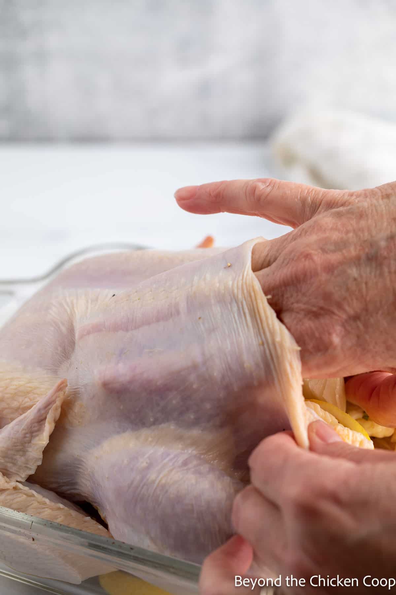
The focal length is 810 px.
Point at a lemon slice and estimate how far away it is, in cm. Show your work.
Location: (341, 416)
Edge pixels: (307, 398), (370, 438)
Apparent span = sqrt((370 - 307)^2 + (438 - 398)^2) = 75 px
Real span: about 3.7 cm
Depth = focal length * real span / apparent span = 810 * 3.7 / 75 = 40.0 cm
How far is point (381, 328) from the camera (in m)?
0.34
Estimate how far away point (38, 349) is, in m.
0.43
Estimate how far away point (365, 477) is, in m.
0.30
